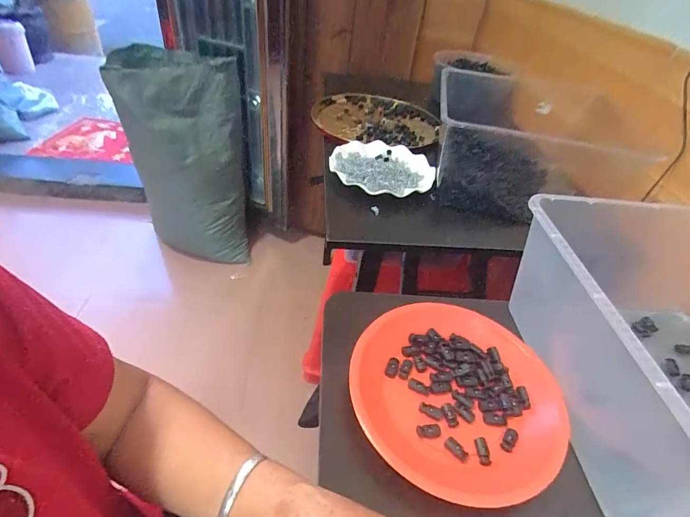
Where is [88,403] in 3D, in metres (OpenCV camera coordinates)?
(-0.184, 0.104, 0.271)

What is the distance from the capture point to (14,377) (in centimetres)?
21.1

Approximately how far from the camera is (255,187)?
1.55m

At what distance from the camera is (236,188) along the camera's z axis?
144.9 centimetres

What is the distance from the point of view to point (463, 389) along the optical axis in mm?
372

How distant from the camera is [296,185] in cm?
151.4

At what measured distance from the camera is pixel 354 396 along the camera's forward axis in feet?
1.10

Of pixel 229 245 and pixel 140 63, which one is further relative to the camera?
pixel 229 245

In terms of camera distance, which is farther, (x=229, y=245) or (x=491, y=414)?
(x=229, y=245)

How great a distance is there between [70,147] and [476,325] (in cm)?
245.0

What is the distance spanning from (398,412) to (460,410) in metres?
0.06

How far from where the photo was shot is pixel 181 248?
1511 millimetres

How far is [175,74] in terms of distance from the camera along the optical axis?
3.353 feet

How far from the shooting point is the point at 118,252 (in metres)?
1.56

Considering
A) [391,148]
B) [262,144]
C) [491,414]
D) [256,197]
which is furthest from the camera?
[256,197]

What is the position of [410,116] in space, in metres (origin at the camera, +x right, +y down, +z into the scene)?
(0.162, -0.349, 0.932)

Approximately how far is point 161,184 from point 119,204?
58.5 centimetres

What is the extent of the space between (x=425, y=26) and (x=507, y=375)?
59.56 inches

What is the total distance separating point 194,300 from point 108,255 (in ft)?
1.28

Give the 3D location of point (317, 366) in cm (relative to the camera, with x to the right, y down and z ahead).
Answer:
(-8.5, 33.3, 116.2)

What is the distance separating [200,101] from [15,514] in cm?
110.7

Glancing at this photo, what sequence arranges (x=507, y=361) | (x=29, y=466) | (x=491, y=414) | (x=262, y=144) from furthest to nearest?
(x=262, y=144)
(x=507, y=361)
(x=491, y=414)
(x=29, y=466)

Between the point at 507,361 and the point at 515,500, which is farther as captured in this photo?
the point at 507,361
